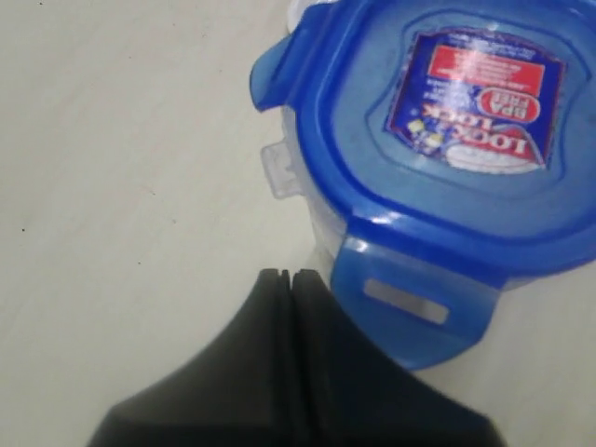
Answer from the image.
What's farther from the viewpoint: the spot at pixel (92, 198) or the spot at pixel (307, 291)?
The spot at pixel (92, 198)

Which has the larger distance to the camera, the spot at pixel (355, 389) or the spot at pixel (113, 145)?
The spot at pixel (113, 145)

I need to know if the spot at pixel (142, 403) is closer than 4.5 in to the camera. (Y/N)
Y

